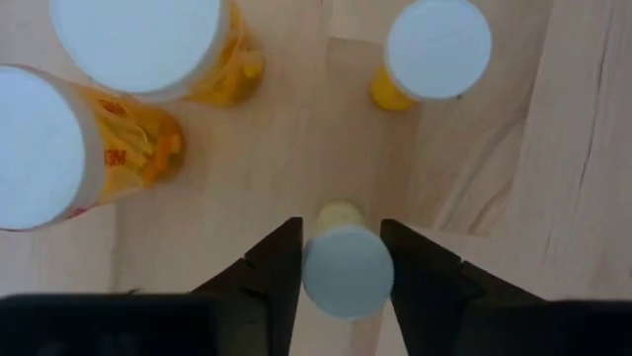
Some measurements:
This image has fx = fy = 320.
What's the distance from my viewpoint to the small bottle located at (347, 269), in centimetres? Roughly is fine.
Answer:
The depth is 9 centimetres.
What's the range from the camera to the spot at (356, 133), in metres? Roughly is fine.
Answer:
Roughly 0.15 metres.
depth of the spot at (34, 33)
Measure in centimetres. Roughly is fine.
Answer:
About 15 centimetres from the camera.
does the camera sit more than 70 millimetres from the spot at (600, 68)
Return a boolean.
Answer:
true
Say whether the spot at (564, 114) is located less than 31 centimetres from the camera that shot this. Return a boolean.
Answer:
true
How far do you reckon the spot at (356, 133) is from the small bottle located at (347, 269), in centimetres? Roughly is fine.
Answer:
Close to 7 centimetres.
